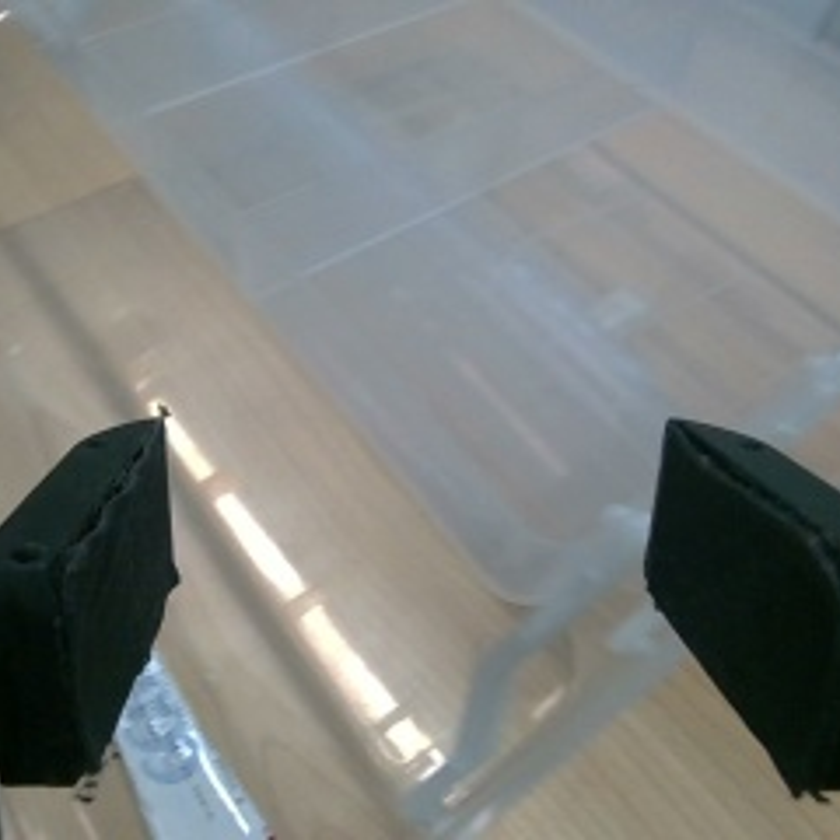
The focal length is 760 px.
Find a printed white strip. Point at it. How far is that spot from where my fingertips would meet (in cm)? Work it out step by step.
Where the fingertips would meet: pixel (405, 463), depth: about 11.2 cm
Printed white strip: pixel (176, 771), depth: about 22.5 cm
Forward = object depth - fingertip depth = 22.5 - 11.2 = 11.3 cm
Right of the fingertips: about -5.9 cm
Down from the fingertips: about 9.8 cm
Total distance = sqrt(forward^2 + right^2 + down^2) = sqrt(11.3^2 + (-5.9)^2 + 9.8^2) = 16.1 cm
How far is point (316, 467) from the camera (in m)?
0.287
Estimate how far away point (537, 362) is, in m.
0.319
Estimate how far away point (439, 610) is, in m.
0.257
